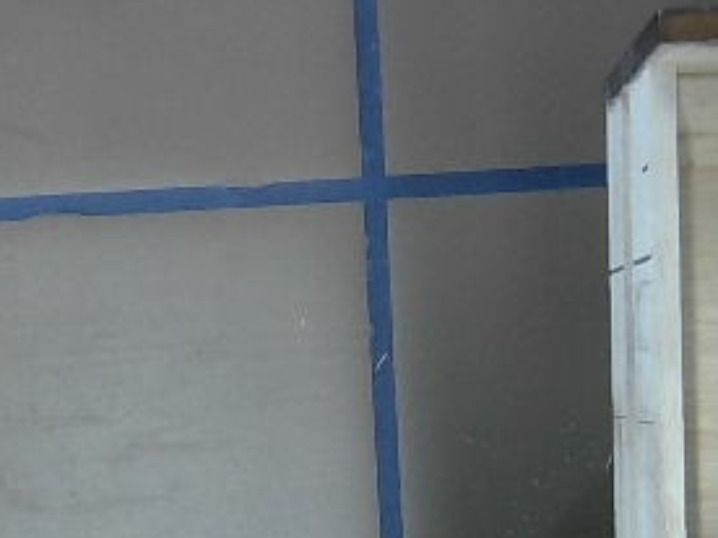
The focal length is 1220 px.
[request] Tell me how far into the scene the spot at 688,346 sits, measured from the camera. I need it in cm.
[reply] It's about 39.7 centimetres away.
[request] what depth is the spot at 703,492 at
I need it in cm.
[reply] Depth: 39.3 centimetres.
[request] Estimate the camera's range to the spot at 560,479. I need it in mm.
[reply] It's 517 millimetres away.
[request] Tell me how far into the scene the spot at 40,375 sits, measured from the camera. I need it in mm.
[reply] Depth: 517 millimetres.
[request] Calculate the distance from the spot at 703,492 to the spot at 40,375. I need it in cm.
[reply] I'd say 27.9 centimetres.
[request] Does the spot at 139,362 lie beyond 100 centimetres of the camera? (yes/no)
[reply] no
